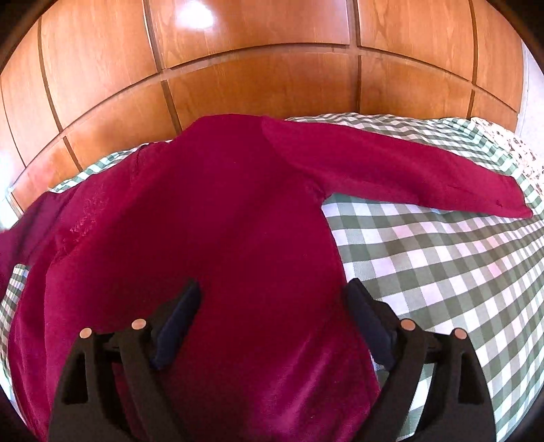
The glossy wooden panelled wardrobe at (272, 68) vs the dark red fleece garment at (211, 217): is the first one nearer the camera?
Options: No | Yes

No

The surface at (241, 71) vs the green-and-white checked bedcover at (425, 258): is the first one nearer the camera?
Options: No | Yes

No

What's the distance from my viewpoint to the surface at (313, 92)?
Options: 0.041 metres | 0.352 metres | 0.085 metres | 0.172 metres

0.352 metres

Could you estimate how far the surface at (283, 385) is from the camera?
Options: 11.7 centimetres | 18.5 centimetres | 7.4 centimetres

7.4 centimetres

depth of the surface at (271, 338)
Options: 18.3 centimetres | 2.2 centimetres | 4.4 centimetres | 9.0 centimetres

9.0 centimetres

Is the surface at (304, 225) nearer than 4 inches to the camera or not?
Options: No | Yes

No

